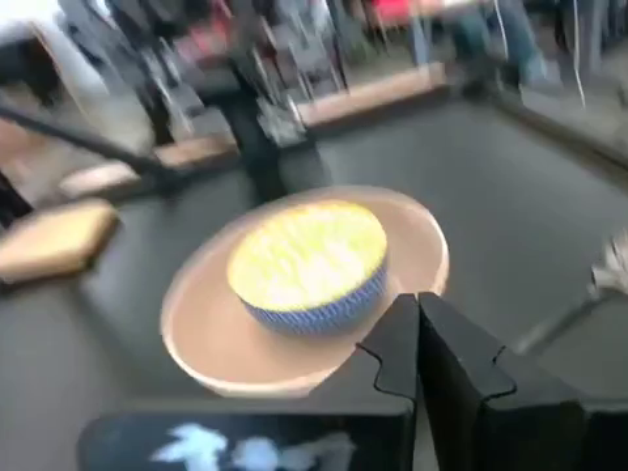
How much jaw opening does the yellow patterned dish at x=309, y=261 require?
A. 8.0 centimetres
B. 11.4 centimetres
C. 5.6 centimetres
B.
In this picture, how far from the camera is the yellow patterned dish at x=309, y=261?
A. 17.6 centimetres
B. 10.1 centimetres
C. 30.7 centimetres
C.
